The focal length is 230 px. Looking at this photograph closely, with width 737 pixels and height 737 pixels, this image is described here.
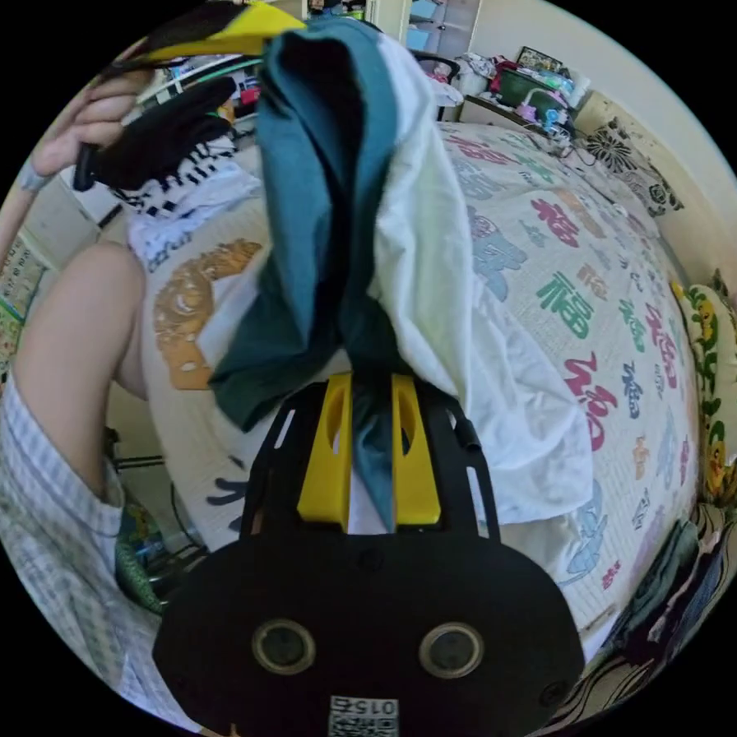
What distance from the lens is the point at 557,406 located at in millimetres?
208

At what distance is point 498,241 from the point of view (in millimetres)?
288

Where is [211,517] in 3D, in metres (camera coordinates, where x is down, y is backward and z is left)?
(0.147, -0.171, 0.159)

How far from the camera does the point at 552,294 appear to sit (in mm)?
264

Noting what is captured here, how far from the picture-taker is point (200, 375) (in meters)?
0.209

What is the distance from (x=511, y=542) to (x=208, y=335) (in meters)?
0.393

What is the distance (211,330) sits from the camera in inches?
8.83

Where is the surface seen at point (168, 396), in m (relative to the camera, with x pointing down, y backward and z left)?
(0.029, -0.203, 0.226)

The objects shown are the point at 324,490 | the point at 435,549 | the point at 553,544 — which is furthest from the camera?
the point at 553,544

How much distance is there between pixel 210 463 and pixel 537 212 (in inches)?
26.28

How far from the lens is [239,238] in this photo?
0.882ft

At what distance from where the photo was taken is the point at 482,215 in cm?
30.7

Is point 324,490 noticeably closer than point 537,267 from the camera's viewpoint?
Yes

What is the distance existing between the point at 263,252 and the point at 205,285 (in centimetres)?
8.6

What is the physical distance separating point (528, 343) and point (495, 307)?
58mm

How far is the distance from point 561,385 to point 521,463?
11.5 centimetres

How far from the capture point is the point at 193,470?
0.184 metres

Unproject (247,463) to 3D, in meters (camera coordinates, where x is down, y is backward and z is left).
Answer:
(0.087, -0.188, 0.113)

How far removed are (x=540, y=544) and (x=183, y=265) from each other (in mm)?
580

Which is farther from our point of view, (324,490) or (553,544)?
(553,544)

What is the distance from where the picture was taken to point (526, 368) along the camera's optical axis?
0.733 ft

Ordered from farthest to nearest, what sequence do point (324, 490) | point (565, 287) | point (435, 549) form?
point (565, 287)
point (324, 490)
point (435, 549)

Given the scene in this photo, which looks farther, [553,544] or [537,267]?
[537,267]
